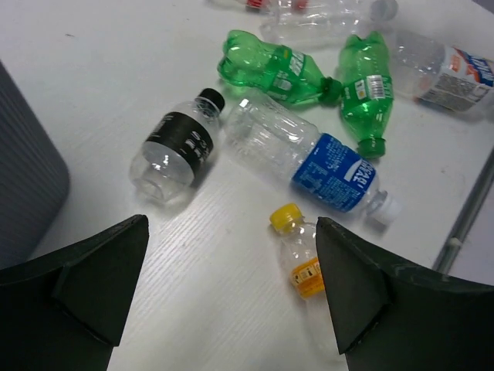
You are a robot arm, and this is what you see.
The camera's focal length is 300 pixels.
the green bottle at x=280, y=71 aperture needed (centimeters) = 6
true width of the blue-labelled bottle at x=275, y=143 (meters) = 0.06
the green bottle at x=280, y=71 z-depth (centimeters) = 35
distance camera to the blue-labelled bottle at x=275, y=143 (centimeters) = 37
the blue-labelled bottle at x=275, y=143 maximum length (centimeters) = 22
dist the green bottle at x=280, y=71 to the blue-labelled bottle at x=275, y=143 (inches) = 3
